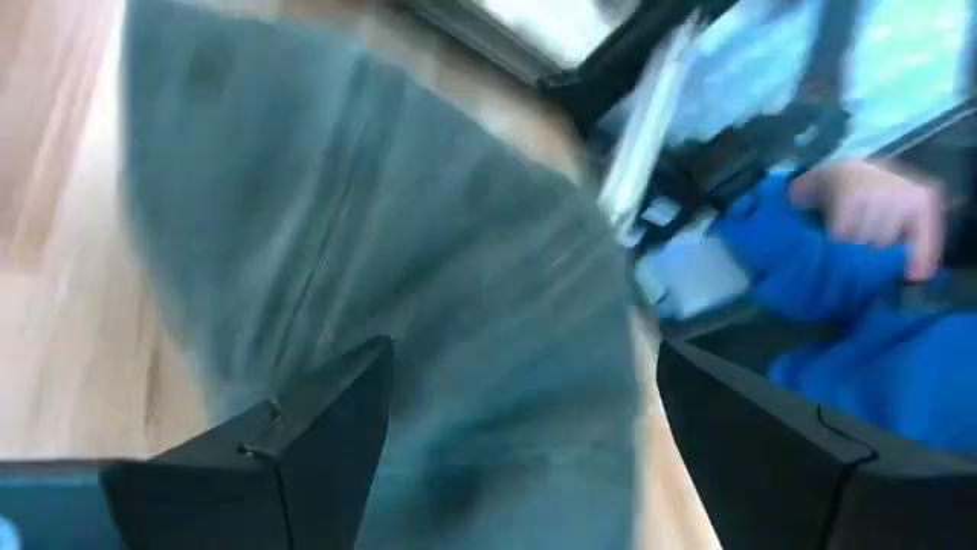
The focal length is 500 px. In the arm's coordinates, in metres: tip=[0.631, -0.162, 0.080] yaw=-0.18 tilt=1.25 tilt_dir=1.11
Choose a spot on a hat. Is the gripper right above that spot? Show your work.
Hat: pixel (412, 275)
Where the gripper would land: (440, 431)
Offset right in the picture: about -0.025 m
Offset up in the picture: about 0.025 m
Picture right, in the arm's axes = (cos(yaw), sin(yaw)) = (cos(-0.18), sin(-0.18)) = (0.984, -0.179)
Picture up, in the arm's axes = (-sin(yaw), cos(yaw)) = (0.179, 0.984)
Move = offset right * picture right + offset up * picture up = -0.025 * (0.984, -0.179) + 0.025 * (0.179, 0.984) = (-0.020, 0.029) m
New position = tip + move = (0.631, -0.162) + (-0.020, 0.029) = (0.611, -0.133) m
Length of the move = sqrt((-0.020)^2 + 0.029^2) = 0.035 m
Lined up (within 0.02 m)? 0.035 >= 0.02, so no
